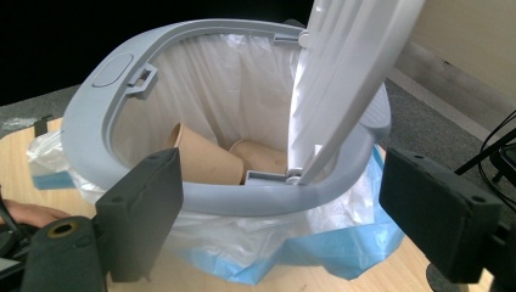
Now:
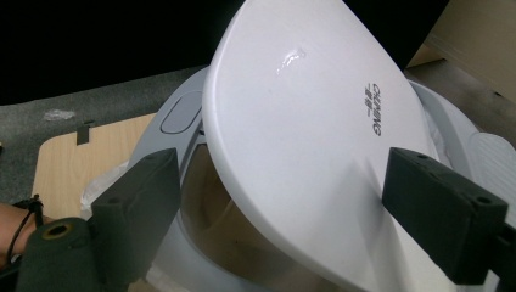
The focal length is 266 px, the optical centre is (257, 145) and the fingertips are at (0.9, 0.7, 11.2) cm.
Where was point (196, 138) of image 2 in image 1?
[125, 89]
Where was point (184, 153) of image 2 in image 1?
[110, 102]
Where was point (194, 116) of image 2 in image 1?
[123, 69]
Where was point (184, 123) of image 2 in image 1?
[114, 76]
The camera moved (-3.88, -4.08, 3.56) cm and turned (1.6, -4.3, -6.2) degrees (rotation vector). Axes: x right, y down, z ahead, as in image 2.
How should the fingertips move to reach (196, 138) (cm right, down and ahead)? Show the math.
Same point in image 1: (125, 89)
Lens distortion: small
Corrected for the turn = (125, 89) rotated by (-1.6, 4.3, 6.2) degrees = (156, 86)
Parallax in y = 86 - 138 = -52 px
Pixels from centre = 86 - 145 = -59 px
Depth = (focal length * move down - pixels from centre * move ahead) / parallax = (266 * (-4.08) - (-59) * 3.56) / (-52) = (-1085.28 - (-210.04)) / (-52) = -875.24 / (-52) = 16.8 cm
Right of the camera = (x - centre x) * depth / focal length = (196 - 257) * 16.8 / 266 = -3.9 cm
Down from the camera = (y - centre y) * depth / focal length = (138 - 145) * 16.8 / 266 = -0.4 cm
Offset = (right, down, depth) - fingertips = (-3.9, -0.4, 16.8) - (0.9, 0.7, 11.2) = (-4.8, -1.1, 5.6) cm
If I closed now, would that point be between the fingertips? no
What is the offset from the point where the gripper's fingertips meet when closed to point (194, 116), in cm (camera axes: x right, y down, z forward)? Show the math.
Same point in image 1: (123, 69)
Lens distortion: small
Corrected for the turn = (123, 69) rotated by (-1.6, 4.3, 6.2) degrees = (156, 67)
Parallax in y = 67 - 116 = -49 px
Pixels from centre = 67 - 145 = -78 px
Depth = (focal length * move down - pixels from centre * move ahead) / parallax = (266 * (-4.08) - (-78) * 3.56) / (-49) = (-1085.28 - (-277.68)) / (-49) = -807.6 / (-49) = 16.5 cm
Right of the camera = (x - centre x) * depth / focal length = (194 - 257) * 16.5 / 266 = -3.9 cm
Down from the camera = (y - centre y) * depth / focal length = (116 - 145) * 16.5 / 266 = -1.8 cm
Offset = (right, down, depth) - fingertips = (-3.9, -1.8, 16.5) - (0.9, 0.7, 11.2) = (-4.8, -2.5, 5.3) cm
If I closed now, would that point be between the fingertips? no
